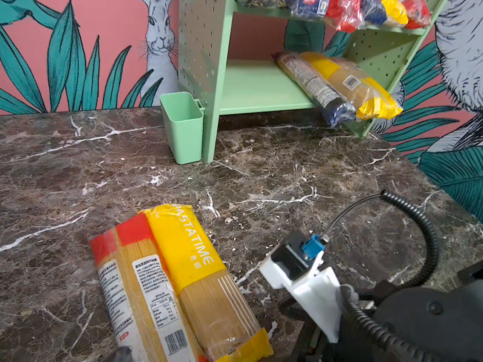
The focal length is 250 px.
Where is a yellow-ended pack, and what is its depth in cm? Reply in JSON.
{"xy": [231, 337], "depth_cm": 31.5}
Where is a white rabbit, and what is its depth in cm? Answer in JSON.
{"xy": [161, 43], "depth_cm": 59.1}
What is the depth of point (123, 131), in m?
0.555
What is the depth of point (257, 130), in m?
0.677
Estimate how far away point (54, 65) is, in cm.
52.1
